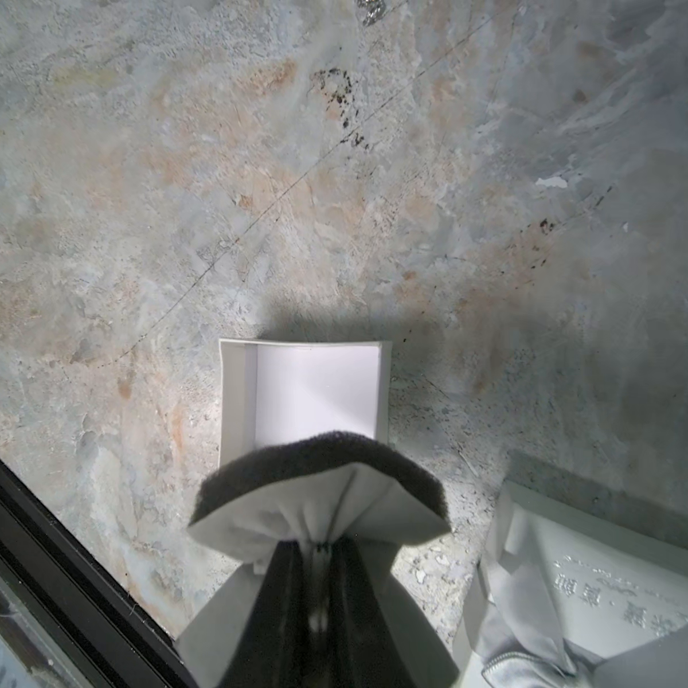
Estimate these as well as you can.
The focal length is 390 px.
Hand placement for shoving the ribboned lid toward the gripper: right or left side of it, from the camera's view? right
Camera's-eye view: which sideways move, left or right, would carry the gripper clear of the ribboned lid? left
